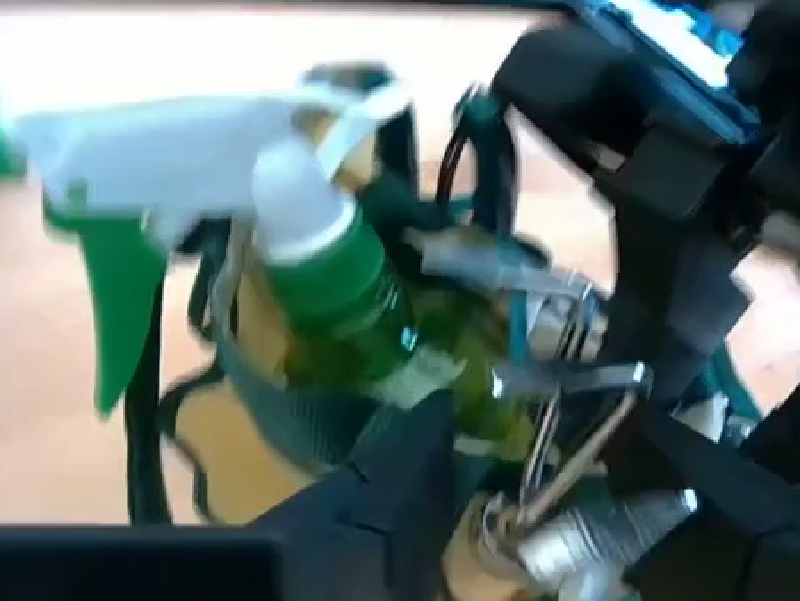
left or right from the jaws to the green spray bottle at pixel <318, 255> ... left
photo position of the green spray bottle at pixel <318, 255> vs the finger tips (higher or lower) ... higher
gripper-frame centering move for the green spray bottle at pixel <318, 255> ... 41 millimeters to the left; 27 millimeters up
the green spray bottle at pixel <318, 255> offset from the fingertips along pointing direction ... 14 millimeters
